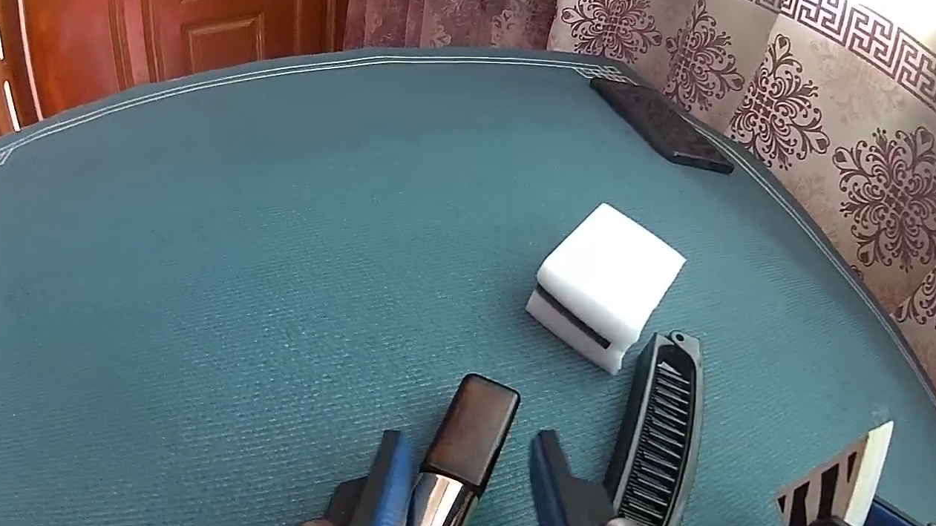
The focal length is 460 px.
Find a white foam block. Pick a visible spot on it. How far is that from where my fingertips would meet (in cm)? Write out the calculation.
Where the fingertips would meet: at (467, 446), depth ≈ 13.1 cm
White foam block: at (610, 271), depth ≈ 17.1 cm
Ahead = object depth - fingertip depth = 17.1 - 13.1 = 4.0 cm
Right of the fingertips ≈ 5.6 cm
Down from the fingertips ≈ -5.7 cm
Total distance = √(ahead² + right² + down²) = √(4.0² + 5.6² + (-5.7)²) = 8.9 cm
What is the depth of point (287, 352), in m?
0.158
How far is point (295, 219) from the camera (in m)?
0.203
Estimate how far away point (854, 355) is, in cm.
21.2
